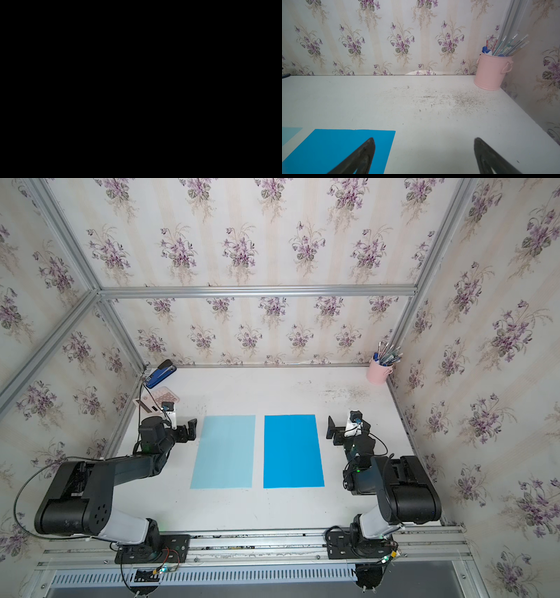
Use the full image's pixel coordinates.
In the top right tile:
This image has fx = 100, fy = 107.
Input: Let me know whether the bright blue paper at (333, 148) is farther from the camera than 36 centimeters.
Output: No.
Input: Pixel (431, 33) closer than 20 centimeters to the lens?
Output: No.
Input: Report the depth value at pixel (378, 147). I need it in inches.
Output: It's about 8.6 inches away.
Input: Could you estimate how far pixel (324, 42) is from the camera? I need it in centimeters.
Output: Looks like 48.8 centimeters.
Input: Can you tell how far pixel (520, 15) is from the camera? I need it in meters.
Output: I'd say 0.346 meters.
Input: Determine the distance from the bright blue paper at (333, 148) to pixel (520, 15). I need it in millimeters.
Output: My estimate is 669 millimeters.
